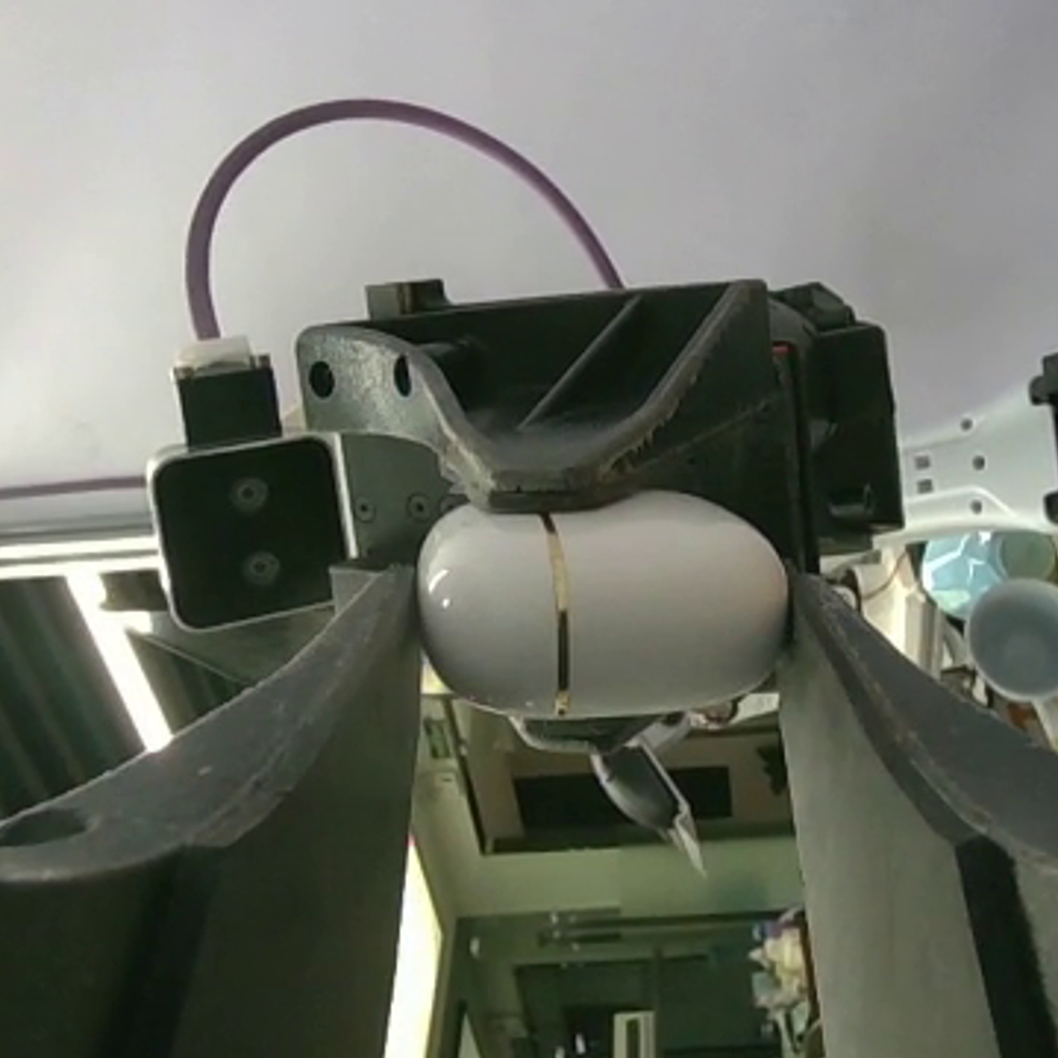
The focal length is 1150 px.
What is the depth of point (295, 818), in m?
0.079
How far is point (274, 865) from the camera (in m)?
0.074
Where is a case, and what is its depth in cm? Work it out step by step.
Position in the image: (598, 592)
Opposite edges: (597, 510), (613, 718)
Apparent size = sqrt((613 - 597)**2 + (718 - 510)**2) = 209 px
Physical size ~ 2.5 cm
Distance = focal length * physical size / apparent size = 1150 * 2.5 / 209 = 13.8 cm
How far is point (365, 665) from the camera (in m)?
0.106
